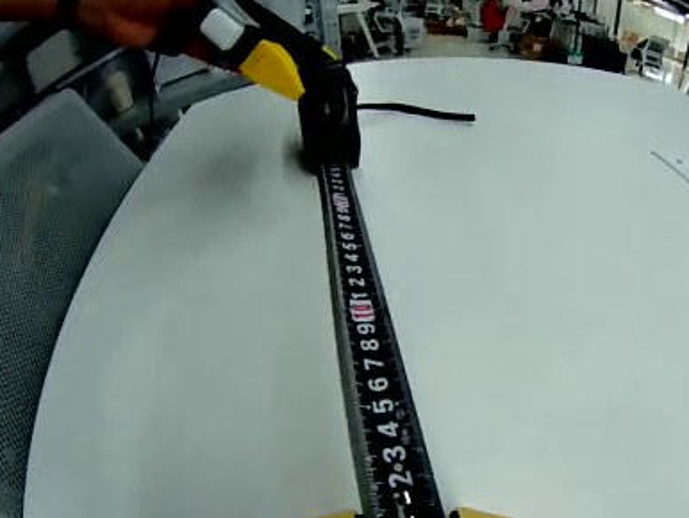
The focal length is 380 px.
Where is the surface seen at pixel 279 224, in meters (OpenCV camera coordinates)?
(-0.045, -0.025, 0.257)

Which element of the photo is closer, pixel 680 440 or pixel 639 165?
pixel 680 440

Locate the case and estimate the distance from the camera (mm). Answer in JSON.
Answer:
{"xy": [329, 127], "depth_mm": 280}

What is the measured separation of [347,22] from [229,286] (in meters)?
4.585

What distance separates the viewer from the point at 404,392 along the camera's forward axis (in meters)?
0.137

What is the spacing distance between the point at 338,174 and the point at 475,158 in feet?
0.387

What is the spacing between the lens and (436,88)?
1.552 ft

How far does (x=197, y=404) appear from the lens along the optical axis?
0.160 m

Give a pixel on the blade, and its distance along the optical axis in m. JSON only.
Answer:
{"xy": [366, 358], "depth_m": 0.151}

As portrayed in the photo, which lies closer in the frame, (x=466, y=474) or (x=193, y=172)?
(x=466, y=474)

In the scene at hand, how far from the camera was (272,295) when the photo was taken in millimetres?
206

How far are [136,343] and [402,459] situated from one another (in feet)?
0.549

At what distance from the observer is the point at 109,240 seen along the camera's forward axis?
11.64 inches

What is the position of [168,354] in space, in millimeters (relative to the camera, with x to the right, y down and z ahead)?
(-98, 47, 186)

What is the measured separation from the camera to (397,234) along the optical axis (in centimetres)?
23.0

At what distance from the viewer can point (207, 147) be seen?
40.8cm

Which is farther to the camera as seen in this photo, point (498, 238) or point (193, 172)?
point (193, 172)

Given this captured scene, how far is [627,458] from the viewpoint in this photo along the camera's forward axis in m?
0.107

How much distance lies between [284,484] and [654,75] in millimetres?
5861
